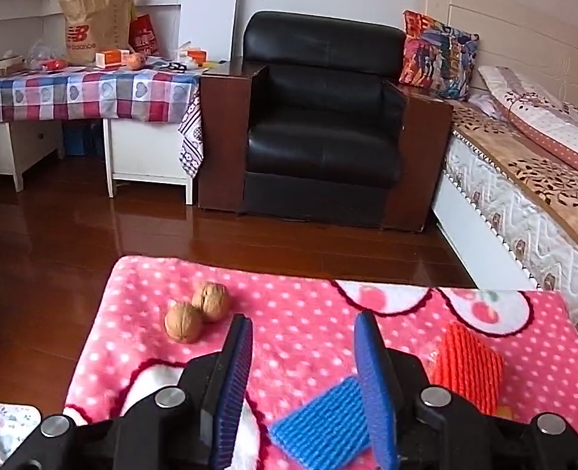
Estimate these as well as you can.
[request] Please determine whether the pink dotted blanket located at <301, 313> is closer to the camera than the black armchair located at <327, 128>.
[reply] Yes.
[request] Give me the range from the camera to the checked table located at <72, 96>. Round it.
[reply] 1.3 m.
[request] What is the distance between the black armchair located at <327, 128> and the pink dotted blanket located at <301, 313>, measured point to point? Round it.
[reply] 1.2 m.
[request] Is the separation between the spot at <376, 146> and the camera under 0.82 m?
[reply] No.
[request] Is the spot at <318, 184> more distant from the camera than 0.57 m?
[reply] Yes.
